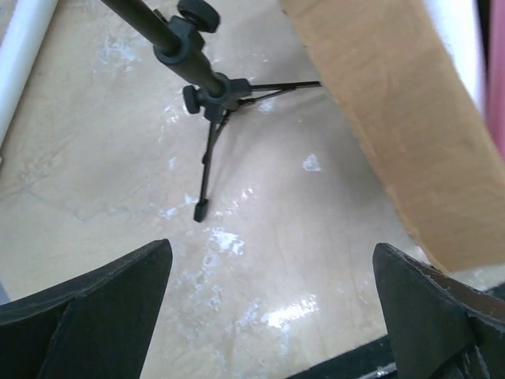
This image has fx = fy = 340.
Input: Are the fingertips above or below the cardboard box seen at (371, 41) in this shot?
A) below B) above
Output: A) below
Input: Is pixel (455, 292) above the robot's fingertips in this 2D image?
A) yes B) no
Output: B) no
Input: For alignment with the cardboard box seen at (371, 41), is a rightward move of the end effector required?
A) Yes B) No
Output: A) Yes
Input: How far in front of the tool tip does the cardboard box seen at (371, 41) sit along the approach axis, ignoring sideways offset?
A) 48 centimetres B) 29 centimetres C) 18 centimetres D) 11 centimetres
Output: D) 11 centimetres
